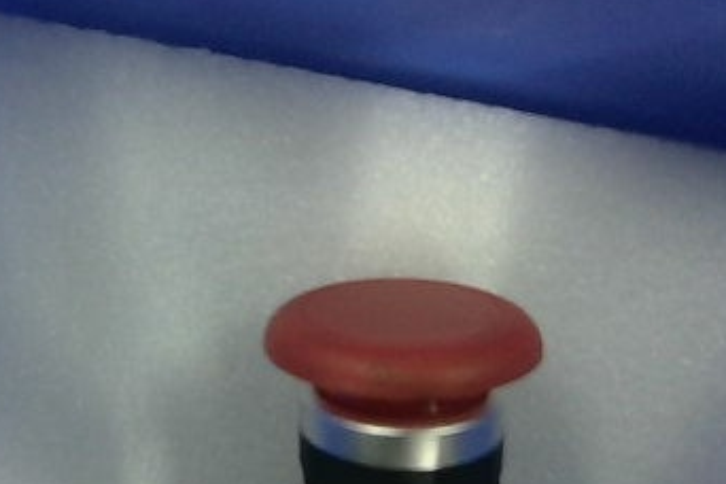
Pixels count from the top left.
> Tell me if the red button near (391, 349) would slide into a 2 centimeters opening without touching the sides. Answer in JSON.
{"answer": false}
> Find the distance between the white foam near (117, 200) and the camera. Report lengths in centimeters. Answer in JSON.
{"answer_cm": 16.0}
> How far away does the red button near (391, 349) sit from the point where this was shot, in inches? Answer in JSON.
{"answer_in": 5.1}
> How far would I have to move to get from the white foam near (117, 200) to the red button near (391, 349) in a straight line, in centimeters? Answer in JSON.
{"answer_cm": 5.6}
